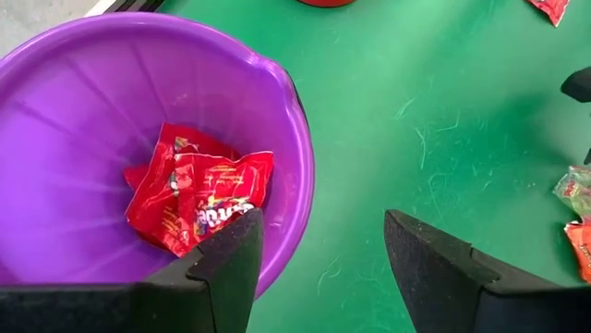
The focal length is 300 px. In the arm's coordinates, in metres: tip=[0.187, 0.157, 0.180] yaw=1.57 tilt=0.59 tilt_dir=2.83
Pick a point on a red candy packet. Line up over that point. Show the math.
Red candy packet: pixel (577, 230)
Where the gripper would land: (298, 224)
Offset right in the picture ≈ 0.372 m
Offset up in the picture ≈ -0.003 m
Picture right, in the arm's axes = (cos(yaw), sin(yaw)) = (cos(1.57), sin(1.57)) = (0.001, 1.000)
Picture up, in the arm's axes = (-sin(yaw), cos(yaw)) = (-1.000, 0.001)
Move = offset right × picture right + offset up × picture up = 0.372 × (0.001, 1.000) + (-0.003) × (-1.000, 0.001) = (0.003, 0.372) m
New position = tip + move = (0.187, 0.157) + (0.003, 0.372) = (0.190, 0.529) m
Length of the move = √(0.003² + 0.372²) = 0.372 m
Lined up before the move (within 0.02 m)? 0.372 ≥ 0.02, so no
